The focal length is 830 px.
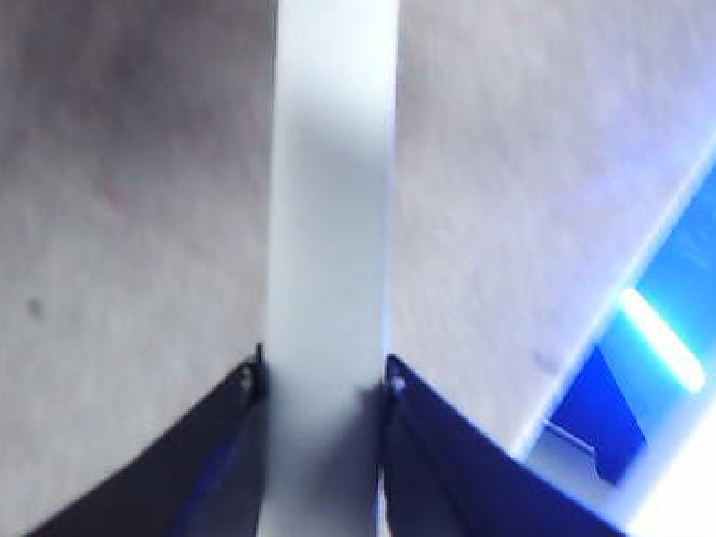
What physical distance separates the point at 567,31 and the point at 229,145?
0.336ft

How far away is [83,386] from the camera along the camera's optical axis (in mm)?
260

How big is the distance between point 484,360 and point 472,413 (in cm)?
1.7

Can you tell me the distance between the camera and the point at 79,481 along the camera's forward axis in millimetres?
266

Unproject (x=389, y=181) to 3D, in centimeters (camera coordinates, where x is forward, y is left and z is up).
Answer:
(11.3, -0.4, 1.2)

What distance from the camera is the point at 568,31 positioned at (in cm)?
23.4

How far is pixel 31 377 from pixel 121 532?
19.6 cm

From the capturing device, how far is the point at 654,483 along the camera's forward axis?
0.888 ft

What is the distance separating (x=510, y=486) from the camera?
0.302ft

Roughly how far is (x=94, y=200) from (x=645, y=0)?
0.558 feet

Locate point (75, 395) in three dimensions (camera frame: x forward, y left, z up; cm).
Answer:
(26.1, 8.9, -4.0)

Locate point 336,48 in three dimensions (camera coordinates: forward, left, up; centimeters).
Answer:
(11.1, 0.3, 3.0)

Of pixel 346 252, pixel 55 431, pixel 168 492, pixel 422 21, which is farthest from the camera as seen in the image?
pixel 55 431

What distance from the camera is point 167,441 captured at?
10.2 cm

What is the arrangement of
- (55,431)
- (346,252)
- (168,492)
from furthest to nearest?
(55,431), (346,252), (168,492)

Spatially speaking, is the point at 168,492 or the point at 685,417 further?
the point at 685,417

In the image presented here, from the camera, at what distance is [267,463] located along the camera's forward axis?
0.118m

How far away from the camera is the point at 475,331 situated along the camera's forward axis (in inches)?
9.86

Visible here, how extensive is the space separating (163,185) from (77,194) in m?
0.027

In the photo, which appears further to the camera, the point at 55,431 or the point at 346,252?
the point at 55,431

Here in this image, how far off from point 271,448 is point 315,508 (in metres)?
0.010

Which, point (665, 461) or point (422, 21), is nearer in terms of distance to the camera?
point (422, 21)

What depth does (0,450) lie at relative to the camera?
265mm
